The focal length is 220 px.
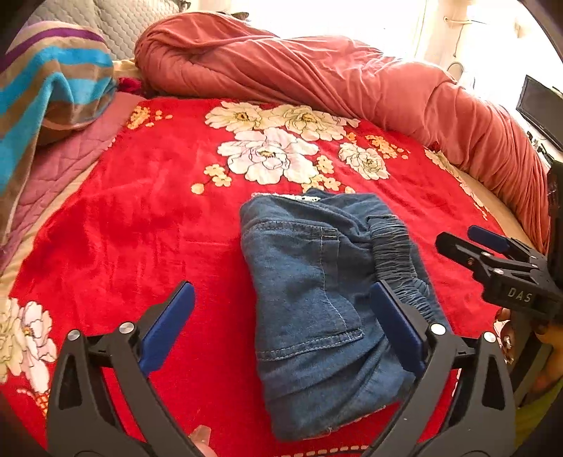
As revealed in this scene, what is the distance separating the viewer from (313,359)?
10.3cm

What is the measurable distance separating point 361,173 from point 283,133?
0.157 m

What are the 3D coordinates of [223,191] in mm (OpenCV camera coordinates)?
(-69, -40, 251)

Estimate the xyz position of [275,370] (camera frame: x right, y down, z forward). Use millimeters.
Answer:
(-3, 81, 101)

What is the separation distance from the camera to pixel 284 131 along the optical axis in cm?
37.8

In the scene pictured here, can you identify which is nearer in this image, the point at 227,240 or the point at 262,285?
the point at 262,285

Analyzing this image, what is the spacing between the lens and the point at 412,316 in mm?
73

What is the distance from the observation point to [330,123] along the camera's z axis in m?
0.448

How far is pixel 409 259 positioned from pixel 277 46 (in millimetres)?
586

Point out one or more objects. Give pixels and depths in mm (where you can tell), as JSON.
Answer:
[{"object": "rolled pink-red duvet", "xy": [317, 84], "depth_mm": 449}, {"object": "gathered elastic waistband", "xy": [398, 260], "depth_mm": 148}, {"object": "red floral blanket", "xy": [141, 225], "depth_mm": 198}, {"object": "striped blanket", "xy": [46, 91]}, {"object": "dark screen", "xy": [538, 109]}]

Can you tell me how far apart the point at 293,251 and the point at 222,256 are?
7.4 centimetres

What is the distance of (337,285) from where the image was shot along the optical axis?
0.152 meters

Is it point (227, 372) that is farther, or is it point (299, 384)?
point (227, 372)

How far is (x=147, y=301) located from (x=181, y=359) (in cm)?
5.8

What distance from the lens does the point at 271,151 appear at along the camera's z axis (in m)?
0.327

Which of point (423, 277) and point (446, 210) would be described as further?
point (446, 210)

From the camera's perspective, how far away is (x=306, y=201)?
0.202 metres

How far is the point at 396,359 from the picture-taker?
0.360ft
